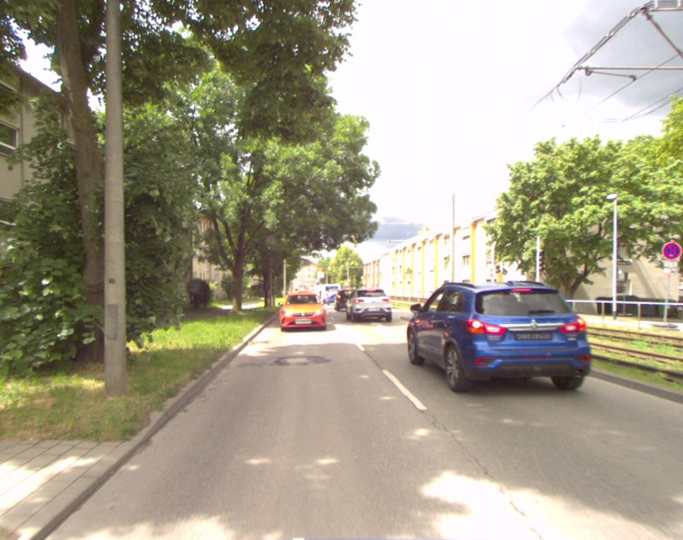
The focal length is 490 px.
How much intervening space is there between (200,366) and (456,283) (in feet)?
160

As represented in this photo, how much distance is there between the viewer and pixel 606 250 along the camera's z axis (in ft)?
104

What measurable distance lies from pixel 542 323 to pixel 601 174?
30604 millimetres

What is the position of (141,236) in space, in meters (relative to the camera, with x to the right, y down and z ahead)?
(-3.63, -0.59, 8.57)

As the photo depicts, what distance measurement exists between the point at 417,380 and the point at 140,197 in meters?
5.79

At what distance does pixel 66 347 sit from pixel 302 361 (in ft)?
18.2

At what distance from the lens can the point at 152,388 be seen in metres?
7.01

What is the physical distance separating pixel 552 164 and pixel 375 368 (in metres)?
27.0

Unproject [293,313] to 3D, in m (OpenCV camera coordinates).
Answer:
(-1.80, 1.59, 17.60)

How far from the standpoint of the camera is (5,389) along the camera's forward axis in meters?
6.83

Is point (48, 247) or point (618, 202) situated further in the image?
point (618, 202)

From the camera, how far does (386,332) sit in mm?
19229

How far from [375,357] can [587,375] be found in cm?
682

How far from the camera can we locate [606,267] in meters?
38.9

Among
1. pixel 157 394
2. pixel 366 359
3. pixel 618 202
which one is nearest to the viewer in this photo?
pixel 157 394

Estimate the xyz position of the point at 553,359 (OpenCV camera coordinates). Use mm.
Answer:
(2533, 1099, 6178)

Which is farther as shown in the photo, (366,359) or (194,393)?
(366,359)

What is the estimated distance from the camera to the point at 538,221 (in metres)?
33.5

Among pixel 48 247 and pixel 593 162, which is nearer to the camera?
pixel 48 247

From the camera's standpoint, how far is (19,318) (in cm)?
698

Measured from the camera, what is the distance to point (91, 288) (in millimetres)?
7964

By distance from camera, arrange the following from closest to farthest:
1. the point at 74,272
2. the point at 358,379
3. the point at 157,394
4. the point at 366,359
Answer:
the point at 157,394 → the point at 74,272 → the point at 358,379 → the point at 366,359

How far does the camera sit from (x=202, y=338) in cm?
1403
